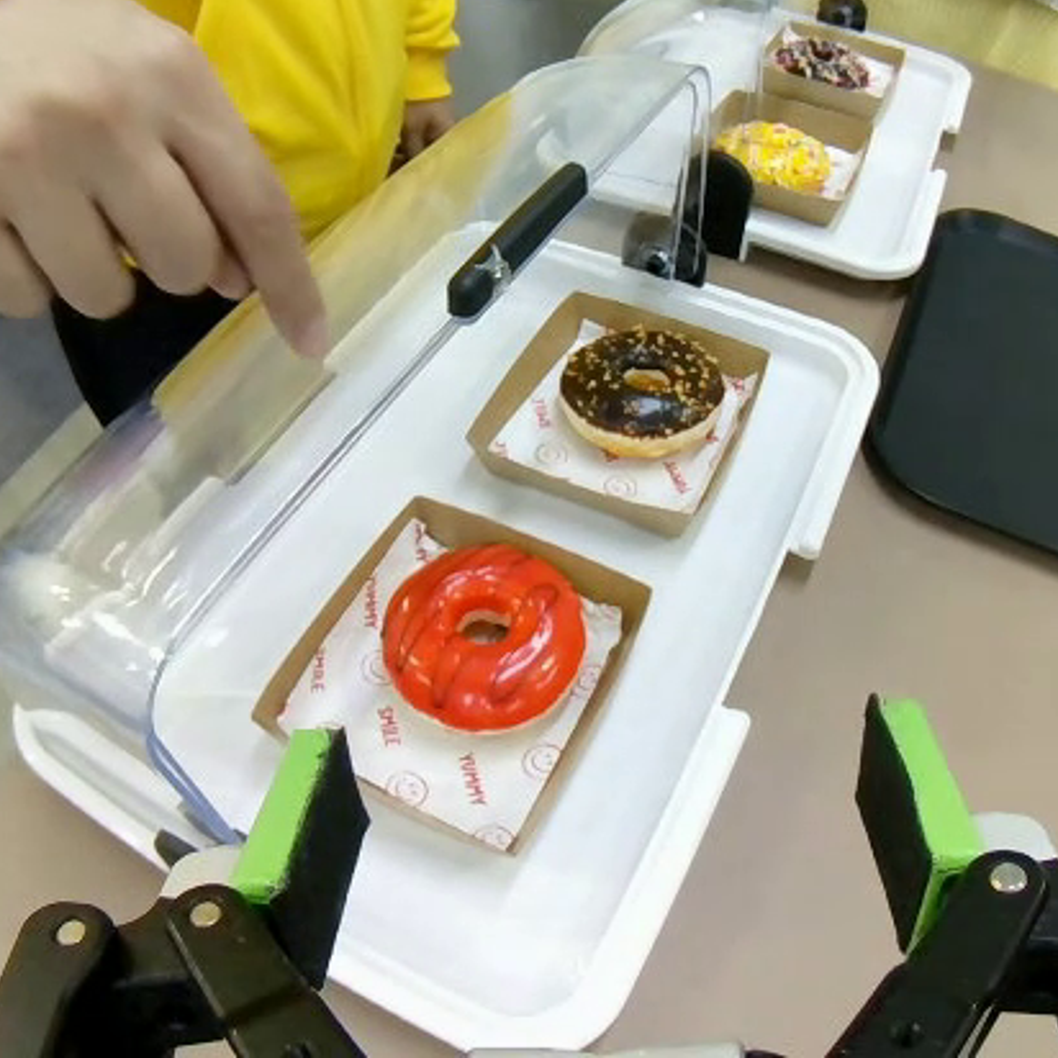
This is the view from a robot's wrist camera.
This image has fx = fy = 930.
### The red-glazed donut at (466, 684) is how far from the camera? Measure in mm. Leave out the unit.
388

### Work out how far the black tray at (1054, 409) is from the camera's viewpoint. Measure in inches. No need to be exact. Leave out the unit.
22

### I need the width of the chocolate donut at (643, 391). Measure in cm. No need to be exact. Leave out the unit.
9

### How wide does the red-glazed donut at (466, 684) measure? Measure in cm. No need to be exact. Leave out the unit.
9

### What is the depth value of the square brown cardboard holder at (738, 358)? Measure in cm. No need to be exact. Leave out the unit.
55

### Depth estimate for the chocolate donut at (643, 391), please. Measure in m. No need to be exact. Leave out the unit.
0.52

